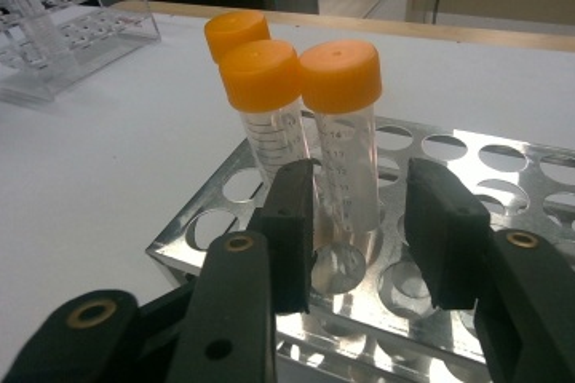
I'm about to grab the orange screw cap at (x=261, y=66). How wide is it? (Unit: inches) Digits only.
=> 0.8
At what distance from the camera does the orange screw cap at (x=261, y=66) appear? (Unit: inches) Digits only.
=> 3.4
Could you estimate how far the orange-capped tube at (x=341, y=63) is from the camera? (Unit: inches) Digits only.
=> 3.3
